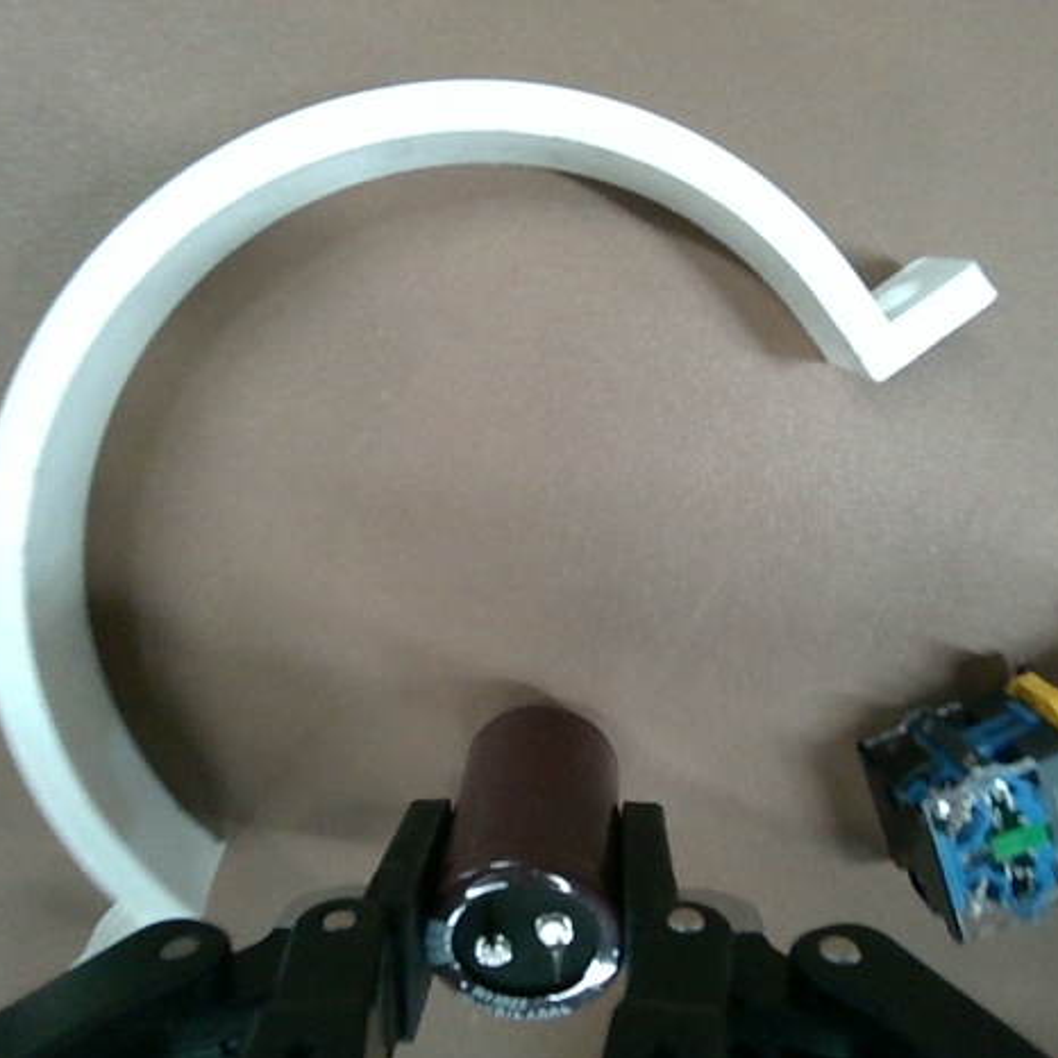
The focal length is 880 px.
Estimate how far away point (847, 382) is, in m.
0.170
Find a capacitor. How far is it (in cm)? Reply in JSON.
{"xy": [523, 936], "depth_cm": 13.0}
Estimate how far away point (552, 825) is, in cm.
13.7
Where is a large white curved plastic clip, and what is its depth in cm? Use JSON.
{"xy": [150, 857], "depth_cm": 14.5}
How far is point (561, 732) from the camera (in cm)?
16.5
